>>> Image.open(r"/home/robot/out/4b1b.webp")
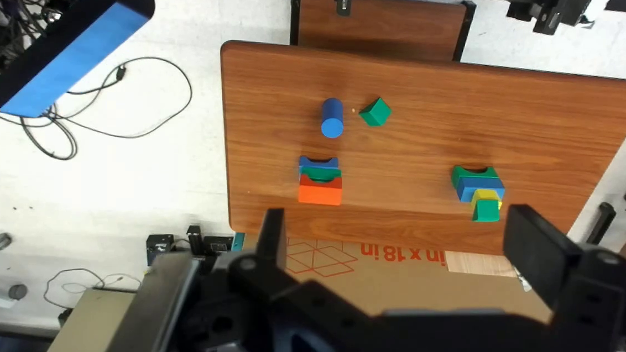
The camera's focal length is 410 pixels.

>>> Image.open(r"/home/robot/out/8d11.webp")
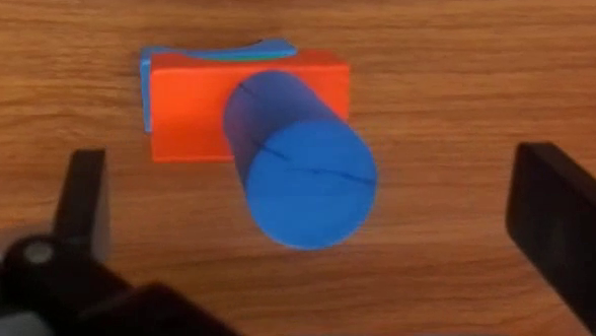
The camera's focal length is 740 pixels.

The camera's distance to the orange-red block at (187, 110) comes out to 22 cm.
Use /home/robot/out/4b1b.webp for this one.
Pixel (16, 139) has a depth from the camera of 160 cm.
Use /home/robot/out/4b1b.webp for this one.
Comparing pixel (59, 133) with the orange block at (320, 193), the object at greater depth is pixel (59, 133).
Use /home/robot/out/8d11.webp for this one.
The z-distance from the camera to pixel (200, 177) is 33 cm.
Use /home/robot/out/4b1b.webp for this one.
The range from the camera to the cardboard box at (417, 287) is 69 cm.
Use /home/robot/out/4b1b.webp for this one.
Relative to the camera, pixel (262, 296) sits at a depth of 10 cm.
